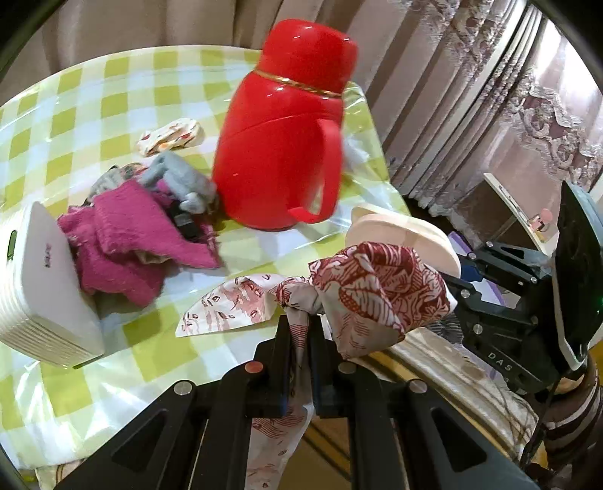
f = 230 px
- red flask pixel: column 286, row 151
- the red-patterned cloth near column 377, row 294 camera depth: 3.3 in
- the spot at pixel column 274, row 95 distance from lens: 6.3 in
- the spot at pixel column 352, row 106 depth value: 14.2 in
